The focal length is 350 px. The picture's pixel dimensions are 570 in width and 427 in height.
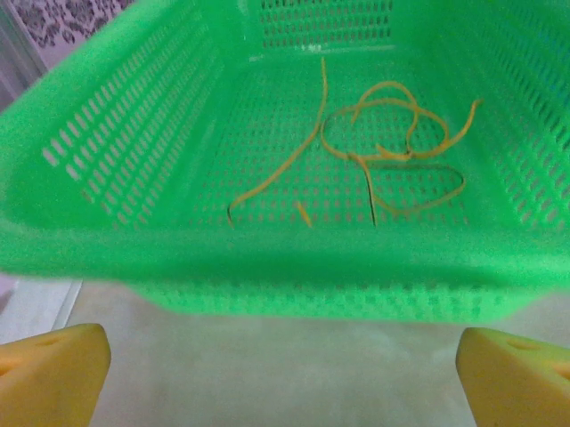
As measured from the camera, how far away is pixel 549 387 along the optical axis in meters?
0.064

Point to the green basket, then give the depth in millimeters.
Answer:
(268, 258), 83 millimeters

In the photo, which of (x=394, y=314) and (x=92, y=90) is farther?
(x=92, y=90)

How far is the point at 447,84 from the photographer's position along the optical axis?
27.7cm

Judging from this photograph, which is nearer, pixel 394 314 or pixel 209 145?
pixel 394 314

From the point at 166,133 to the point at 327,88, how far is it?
158mm

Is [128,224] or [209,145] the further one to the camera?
[209,145]

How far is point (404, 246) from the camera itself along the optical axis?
0.077 m

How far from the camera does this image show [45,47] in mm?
426

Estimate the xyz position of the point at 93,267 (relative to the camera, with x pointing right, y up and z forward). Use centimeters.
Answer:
(-4.8, -1.3, 9.1)

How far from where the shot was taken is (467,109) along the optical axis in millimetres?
242

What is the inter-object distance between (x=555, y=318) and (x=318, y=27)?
329 mm

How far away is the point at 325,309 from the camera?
0.499 feet

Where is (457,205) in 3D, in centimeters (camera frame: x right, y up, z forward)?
(10.3, 0.7, 20.1)

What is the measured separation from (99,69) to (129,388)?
16.5cm

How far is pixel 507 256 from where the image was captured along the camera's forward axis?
0.072 meters

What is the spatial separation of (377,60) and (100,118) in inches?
10.79

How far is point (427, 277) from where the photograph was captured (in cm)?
8.0
